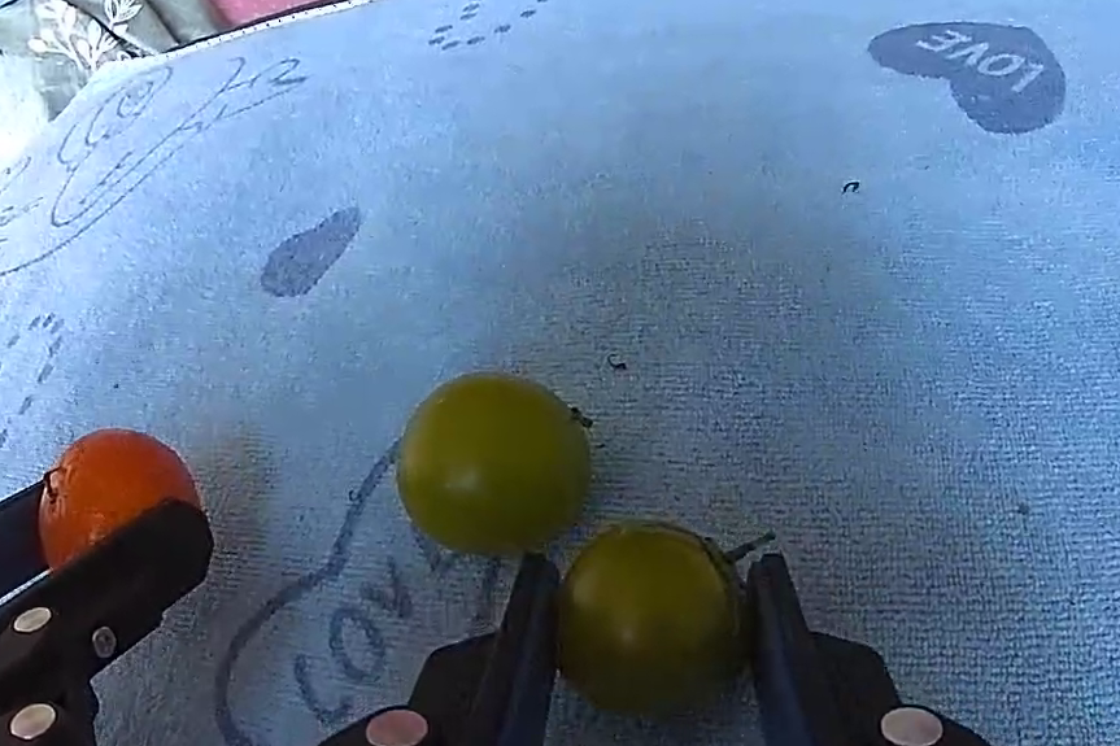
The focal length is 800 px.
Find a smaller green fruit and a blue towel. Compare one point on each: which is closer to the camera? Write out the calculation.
Smaller green fruit: at (653, 615), depth ≈ 10.7 cm
Blue towel: at (916, 310), depth ≈ 16.8 cm
Comparison: 10.7 < 16.8
Closer to the camera: smaller green fruit
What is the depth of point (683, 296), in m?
0.185
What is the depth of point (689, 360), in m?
0.173
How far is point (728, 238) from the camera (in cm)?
19.5
